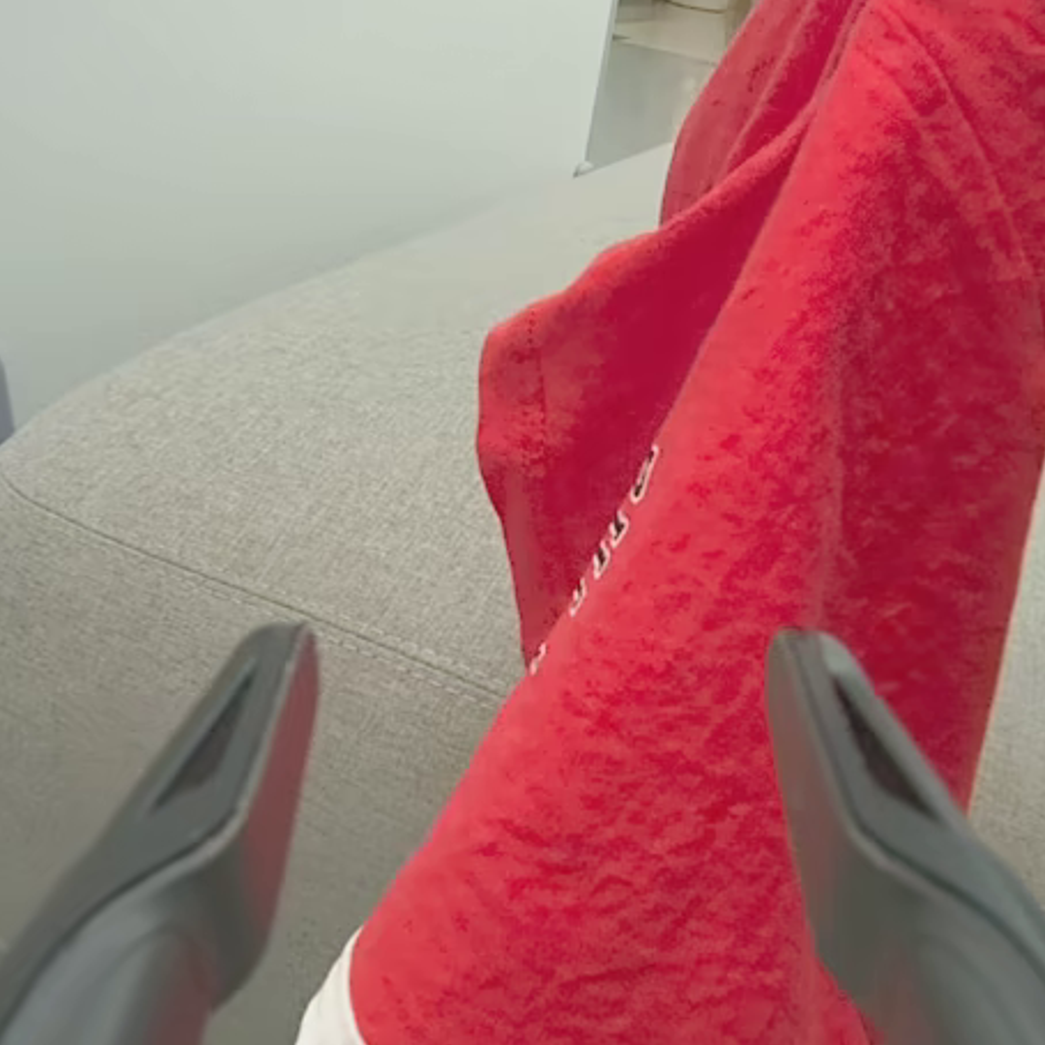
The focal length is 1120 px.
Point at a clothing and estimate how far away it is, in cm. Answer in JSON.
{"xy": [767, 401], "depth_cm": 17.1}
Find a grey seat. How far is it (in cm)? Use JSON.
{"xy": [235, 493], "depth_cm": 41.1}
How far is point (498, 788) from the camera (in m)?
0.181
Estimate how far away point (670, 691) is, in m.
0.172
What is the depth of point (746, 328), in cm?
17.3
